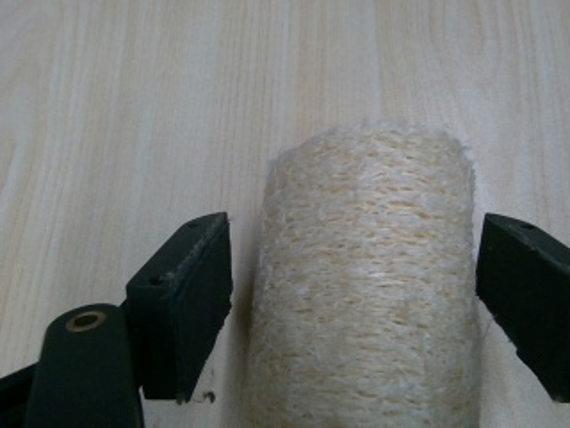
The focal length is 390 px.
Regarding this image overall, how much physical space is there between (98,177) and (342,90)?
0.286 feet

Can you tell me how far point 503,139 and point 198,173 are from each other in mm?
102

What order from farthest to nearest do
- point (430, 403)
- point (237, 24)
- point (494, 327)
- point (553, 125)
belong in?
1. point (237, 24)
2. point (553, 125)
3. point (494, 327)
4. point (430, 403)

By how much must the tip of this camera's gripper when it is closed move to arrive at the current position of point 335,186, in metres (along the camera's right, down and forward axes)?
(-0.011, -0.013, -0.041)

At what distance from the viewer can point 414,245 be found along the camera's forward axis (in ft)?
0.218

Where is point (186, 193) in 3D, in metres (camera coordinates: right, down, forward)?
(-0.031, -0.007, 0.128)

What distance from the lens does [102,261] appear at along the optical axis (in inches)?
4.85

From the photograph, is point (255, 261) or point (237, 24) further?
point (237, 24)

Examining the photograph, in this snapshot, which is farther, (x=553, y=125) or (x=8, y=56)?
(x=8, y=56)

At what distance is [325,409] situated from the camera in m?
0.061

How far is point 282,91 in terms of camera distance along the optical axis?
5.39 inches

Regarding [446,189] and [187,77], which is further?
[187,77]

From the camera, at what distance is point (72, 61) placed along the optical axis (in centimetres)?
14.9

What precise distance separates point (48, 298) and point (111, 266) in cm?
2.0

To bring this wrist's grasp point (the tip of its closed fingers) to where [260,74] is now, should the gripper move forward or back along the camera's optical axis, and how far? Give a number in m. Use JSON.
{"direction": "forward", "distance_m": 0.028}

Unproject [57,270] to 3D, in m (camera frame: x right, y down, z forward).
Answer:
(-0.069, 0.017, 0.124)

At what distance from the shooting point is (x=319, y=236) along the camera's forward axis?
70mm

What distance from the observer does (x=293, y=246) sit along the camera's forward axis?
0.073m

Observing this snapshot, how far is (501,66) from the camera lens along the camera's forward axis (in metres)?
0.132

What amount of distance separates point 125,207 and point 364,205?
0.288ft

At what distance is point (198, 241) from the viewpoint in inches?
3.14

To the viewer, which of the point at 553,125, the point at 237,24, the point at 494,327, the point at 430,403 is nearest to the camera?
the point at 430,403

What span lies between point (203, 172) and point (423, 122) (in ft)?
0.248

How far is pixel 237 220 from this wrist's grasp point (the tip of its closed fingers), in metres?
0.037

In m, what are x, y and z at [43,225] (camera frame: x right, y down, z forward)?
(-0.076, 0.004, 0.129)

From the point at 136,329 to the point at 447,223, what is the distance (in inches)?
2.28

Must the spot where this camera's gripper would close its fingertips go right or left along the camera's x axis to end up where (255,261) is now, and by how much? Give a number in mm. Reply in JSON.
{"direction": "left", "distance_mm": 29}
